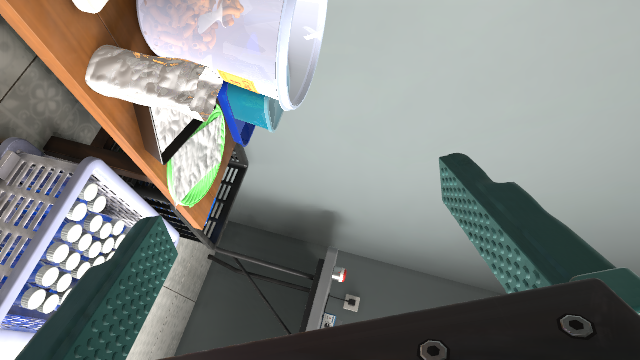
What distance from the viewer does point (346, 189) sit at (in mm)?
1543

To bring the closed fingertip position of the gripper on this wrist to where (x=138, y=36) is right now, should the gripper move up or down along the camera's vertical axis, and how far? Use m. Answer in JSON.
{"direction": "up", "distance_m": 0.214}

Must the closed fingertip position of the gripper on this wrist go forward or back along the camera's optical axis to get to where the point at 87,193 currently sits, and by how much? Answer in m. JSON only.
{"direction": "forward", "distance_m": 0.540}

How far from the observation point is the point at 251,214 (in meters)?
2.18

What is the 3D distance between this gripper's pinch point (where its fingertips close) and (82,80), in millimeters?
433

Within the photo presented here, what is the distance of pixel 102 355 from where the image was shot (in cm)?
10.1

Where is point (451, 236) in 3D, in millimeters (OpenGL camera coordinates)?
(585, -251, -1681)

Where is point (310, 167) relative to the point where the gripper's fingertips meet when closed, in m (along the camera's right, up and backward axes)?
(-0.030, 0.059, -1.303)

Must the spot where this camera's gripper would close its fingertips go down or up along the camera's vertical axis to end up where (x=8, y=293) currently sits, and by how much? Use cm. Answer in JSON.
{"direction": "down", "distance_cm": 15.7}

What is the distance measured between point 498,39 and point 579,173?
1.776 ft

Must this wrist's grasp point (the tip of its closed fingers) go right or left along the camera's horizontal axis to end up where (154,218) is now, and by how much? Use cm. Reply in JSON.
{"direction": "left", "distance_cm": 5.8}

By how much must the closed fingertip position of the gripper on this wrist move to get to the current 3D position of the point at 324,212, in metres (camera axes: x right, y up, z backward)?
(0.029, -0.147, -1.688)

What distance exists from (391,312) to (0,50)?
6.724 ft

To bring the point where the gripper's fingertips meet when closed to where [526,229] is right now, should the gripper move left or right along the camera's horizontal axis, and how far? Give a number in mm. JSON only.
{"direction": "right", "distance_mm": 59}

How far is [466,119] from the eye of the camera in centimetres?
97.6

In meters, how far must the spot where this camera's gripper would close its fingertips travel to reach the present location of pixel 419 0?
0.69

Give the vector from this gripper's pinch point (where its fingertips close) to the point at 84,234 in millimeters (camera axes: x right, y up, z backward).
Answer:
(-437, -92, -560)

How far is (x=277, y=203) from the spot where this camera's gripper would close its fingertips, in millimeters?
1769

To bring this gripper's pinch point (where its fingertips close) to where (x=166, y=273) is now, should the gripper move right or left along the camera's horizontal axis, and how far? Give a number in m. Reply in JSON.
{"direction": "left", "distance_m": 0.052}

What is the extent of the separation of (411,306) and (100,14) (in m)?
2.13
